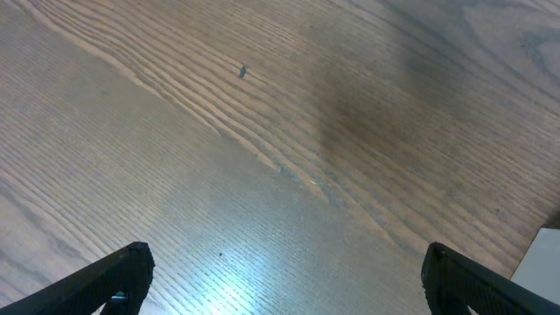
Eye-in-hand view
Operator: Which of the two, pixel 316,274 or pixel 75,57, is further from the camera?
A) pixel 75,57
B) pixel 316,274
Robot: A
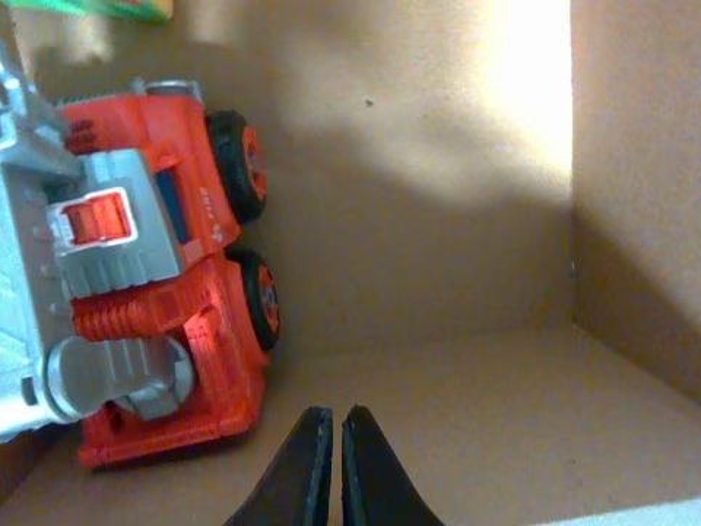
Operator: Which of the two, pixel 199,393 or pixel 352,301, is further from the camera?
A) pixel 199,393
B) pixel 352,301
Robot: B
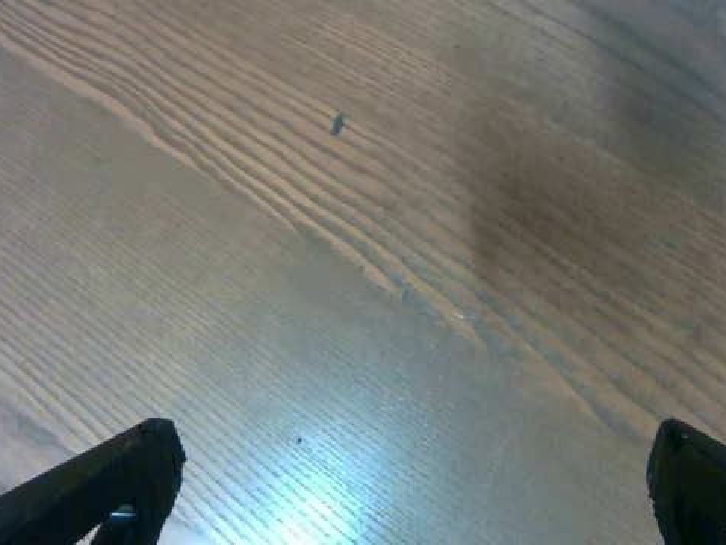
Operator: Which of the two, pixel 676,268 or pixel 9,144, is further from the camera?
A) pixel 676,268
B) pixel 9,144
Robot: B
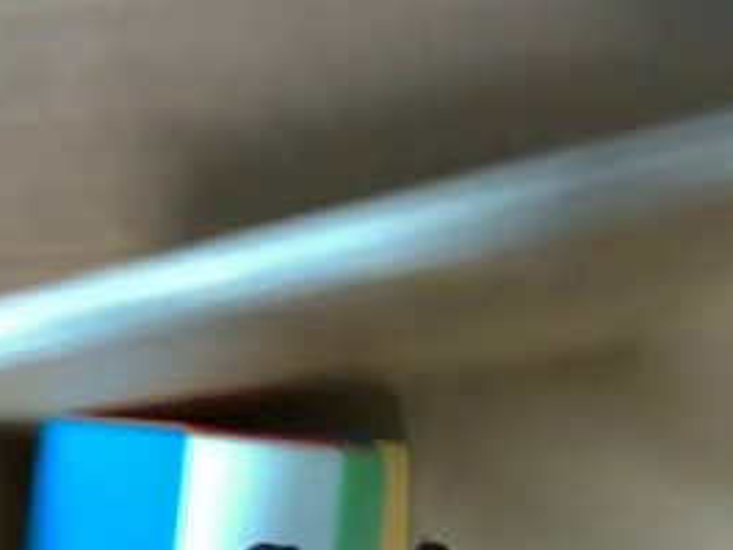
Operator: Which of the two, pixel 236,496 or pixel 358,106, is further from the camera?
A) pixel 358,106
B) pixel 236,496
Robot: A
